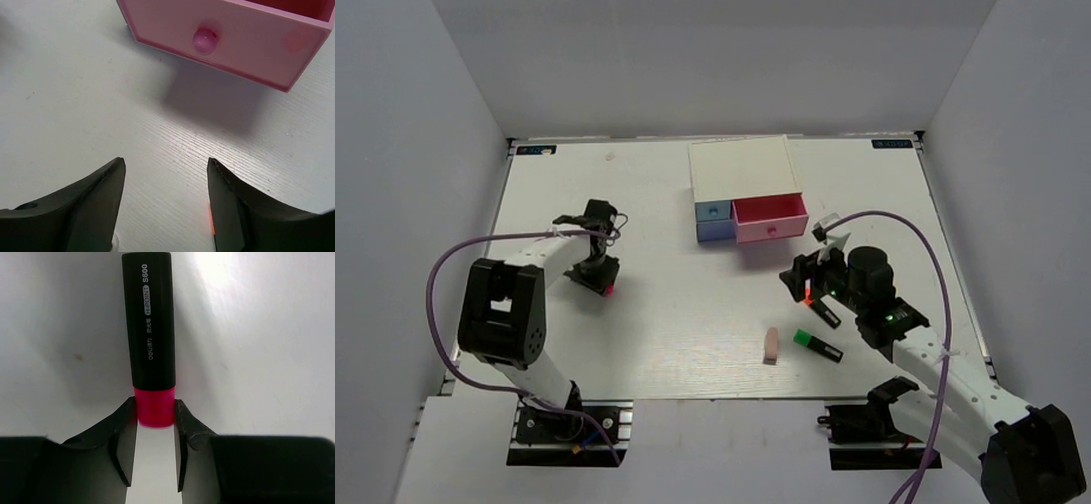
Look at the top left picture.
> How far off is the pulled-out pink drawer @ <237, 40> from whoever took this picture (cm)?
17.4
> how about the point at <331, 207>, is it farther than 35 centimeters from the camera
no
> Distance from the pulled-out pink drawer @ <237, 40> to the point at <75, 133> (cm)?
22.4
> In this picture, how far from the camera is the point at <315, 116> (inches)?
10.6
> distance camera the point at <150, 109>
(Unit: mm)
303
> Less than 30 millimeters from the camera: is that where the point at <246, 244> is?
no
